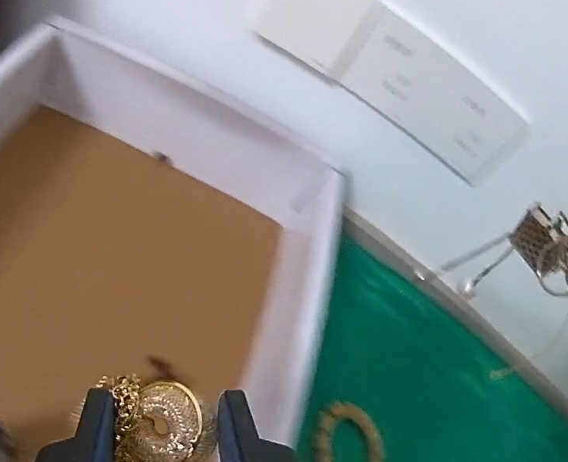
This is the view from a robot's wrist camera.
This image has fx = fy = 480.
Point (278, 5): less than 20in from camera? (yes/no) yes
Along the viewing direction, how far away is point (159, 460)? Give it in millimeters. 109
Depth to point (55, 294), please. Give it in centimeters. 34.8
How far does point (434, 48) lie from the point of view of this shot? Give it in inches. 14.9
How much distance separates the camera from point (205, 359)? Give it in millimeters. 388
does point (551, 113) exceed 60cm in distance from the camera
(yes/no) no
